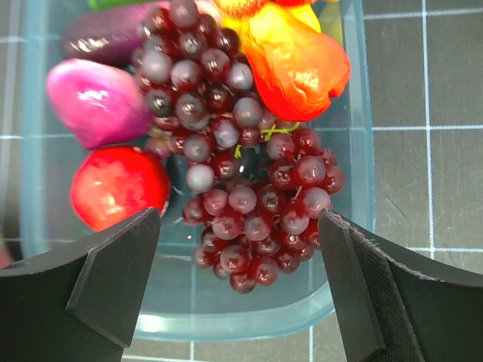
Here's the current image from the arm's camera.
1. in the image, relative to the red fruit seen at (121, 185), is the dark purple grapes left or right?
right
2. Would a person carrying the red fruit seen at (121, 185) over to the teal bin seen at (226, 313) have to move it toward the right or the left side of the photo?
right
3. Does moving the gripper forward 6.1cm result in the fingertips stopping short of the dark purple grapes?
nope
4. To be placed on the teal bin seen at (226, 313), does the red fruit seen at (121, 185) have to go down or up in the frame?
down
5. Toward the teal bin seen at (226, 313), does the dark purple grapes need to move up or down in the image?
down
